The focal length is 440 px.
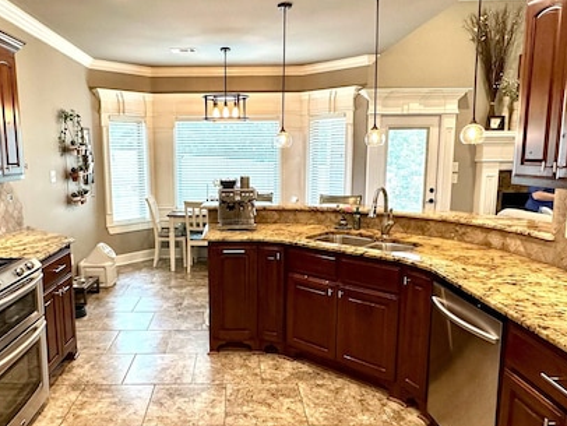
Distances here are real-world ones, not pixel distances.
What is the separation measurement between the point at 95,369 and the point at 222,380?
976mm

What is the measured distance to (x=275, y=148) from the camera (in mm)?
6534

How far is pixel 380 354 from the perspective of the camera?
9.56ft

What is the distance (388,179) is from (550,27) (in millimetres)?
3969

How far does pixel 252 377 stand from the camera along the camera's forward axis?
3.10 metres

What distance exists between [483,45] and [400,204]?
7.50ft

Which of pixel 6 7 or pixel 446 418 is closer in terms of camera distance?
pixel 446 418

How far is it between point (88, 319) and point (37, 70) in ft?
8.21

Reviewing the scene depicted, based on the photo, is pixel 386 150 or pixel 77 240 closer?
pixel 77 240

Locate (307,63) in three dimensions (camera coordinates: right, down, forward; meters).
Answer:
(0.31, -2.08, 6.23)

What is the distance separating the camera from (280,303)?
340cm

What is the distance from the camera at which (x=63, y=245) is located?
2992 mm

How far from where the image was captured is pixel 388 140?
20.1 feet

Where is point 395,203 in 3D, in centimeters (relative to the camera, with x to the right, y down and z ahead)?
(152, -13, 630)

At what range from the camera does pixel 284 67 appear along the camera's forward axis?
5.85 meters

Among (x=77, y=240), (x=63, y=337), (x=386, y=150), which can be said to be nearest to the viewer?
(x=63, y=337)

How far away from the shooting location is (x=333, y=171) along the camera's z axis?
20.4 ft

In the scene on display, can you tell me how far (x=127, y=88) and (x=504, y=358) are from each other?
5576mm

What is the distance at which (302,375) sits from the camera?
3.18m

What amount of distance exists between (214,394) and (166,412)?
14.0 inches

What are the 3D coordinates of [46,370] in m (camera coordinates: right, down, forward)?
(-1.48, 0.99, 2.54)

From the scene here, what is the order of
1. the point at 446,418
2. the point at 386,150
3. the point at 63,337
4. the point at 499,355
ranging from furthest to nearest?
1. the point at 386,150
2. the point at 63,337
3. the point at 446,418
4. the point at 499,355

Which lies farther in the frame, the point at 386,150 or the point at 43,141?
the point at 386,150
